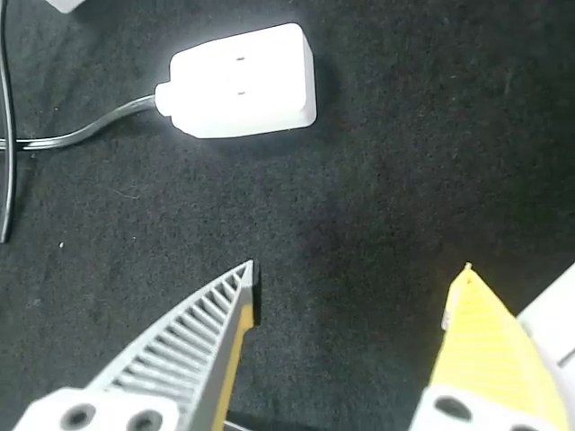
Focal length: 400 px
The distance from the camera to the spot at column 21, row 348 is 160 mm.
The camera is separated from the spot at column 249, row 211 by 133 mm.
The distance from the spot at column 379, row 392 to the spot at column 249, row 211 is 67 mm.
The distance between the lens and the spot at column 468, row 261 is 111 mm.
